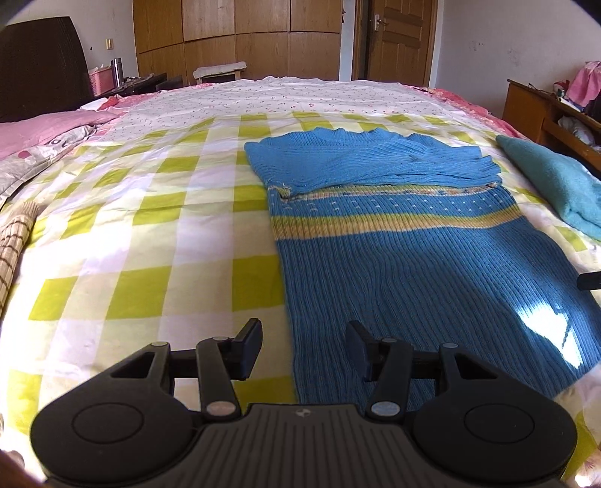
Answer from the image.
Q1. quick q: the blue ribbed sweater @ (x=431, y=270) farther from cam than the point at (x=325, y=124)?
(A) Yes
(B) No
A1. B

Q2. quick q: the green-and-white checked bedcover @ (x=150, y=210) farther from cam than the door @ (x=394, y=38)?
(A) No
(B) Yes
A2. A

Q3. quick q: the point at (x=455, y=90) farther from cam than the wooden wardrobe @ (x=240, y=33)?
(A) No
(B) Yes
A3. B

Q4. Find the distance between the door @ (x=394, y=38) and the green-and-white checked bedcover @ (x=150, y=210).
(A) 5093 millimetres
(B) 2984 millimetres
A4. B

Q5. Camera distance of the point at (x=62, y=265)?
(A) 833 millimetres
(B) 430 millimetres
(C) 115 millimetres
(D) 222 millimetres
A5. D

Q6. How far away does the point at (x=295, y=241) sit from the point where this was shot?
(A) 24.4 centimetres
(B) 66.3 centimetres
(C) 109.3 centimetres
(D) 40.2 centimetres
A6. A

